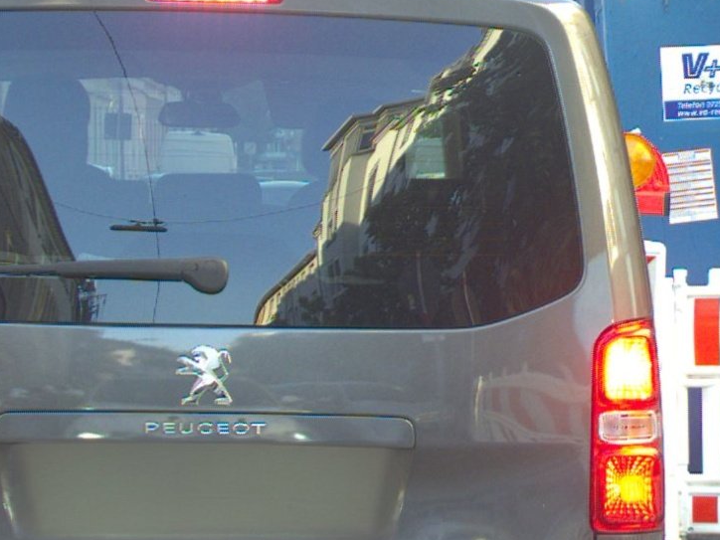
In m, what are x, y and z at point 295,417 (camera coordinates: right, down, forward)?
(-0.12, 0.27, 6.32)

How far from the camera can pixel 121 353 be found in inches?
249

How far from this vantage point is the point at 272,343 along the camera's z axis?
638 cm

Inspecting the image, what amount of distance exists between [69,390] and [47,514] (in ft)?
0.76

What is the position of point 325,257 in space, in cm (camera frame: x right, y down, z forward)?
(-6, -2, 641)

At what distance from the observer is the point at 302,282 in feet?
21.0

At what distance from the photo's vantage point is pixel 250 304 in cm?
639

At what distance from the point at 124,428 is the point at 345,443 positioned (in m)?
0.41

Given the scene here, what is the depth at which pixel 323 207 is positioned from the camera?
6341mm

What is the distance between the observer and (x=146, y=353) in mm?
6318

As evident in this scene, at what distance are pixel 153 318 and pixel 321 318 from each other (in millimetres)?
344

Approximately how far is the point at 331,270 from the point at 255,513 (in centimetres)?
50

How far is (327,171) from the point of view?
6.40m

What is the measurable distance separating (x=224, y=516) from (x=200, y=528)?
0.06 m

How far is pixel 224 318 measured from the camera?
6347 mm

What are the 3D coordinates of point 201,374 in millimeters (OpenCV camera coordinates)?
(-293, 192, 6328)

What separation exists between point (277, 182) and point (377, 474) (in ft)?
1.87

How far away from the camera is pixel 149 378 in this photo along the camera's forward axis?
6316 millimetres
